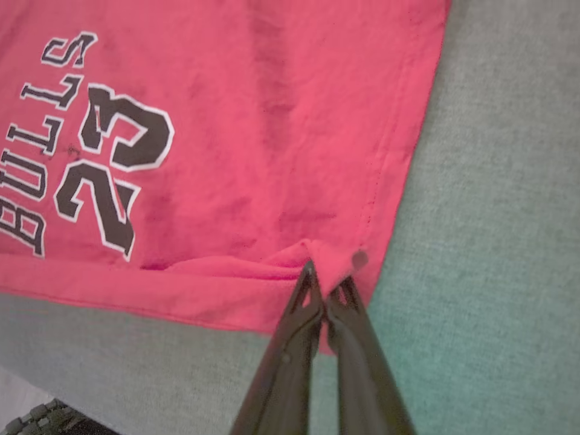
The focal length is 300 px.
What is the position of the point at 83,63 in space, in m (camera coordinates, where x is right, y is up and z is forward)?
(-0.144, 0.107, 0.218)

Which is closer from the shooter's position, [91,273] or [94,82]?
[91,273]

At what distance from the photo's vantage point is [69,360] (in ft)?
0.681

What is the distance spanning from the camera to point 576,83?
124 millimetres

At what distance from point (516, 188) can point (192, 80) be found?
185mm

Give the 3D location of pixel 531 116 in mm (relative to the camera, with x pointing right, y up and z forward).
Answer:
(112, 47, 128)

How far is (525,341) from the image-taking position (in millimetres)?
117

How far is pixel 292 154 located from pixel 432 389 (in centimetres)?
13.0

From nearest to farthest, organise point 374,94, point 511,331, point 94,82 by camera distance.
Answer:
point 511,331
point 374,94
point 94,82

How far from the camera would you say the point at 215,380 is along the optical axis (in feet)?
0.554

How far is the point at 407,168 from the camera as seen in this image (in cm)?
14.1

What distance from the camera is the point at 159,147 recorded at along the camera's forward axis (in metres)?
0.185

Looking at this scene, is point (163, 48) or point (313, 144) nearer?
point (313, 144)

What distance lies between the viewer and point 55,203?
208 mm

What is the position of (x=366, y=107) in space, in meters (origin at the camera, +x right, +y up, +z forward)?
(0.039, 0.056, 0.151)

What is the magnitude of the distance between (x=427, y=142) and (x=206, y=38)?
146mm

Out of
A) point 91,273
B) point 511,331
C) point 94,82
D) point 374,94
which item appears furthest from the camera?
point 94,82

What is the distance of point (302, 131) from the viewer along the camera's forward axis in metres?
0.159

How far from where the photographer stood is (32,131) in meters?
0.224

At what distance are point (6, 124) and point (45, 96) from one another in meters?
0.041

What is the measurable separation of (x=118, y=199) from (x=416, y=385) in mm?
191

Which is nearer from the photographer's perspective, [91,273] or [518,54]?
[518,54]

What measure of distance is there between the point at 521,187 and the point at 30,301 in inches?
12.63
